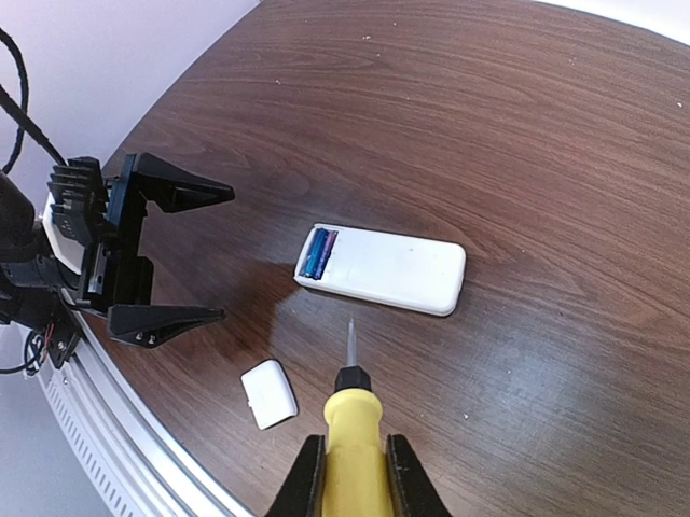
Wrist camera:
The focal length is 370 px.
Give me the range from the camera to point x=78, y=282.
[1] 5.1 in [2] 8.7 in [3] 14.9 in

2

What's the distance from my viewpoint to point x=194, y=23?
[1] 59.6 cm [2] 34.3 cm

1

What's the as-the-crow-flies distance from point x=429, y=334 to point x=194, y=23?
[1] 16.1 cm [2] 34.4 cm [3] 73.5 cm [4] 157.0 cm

3

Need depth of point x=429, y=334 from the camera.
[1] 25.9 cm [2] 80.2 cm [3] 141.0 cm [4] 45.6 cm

1

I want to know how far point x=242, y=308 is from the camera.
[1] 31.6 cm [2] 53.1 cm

1

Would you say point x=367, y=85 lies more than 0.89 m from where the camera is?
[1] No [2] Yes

1

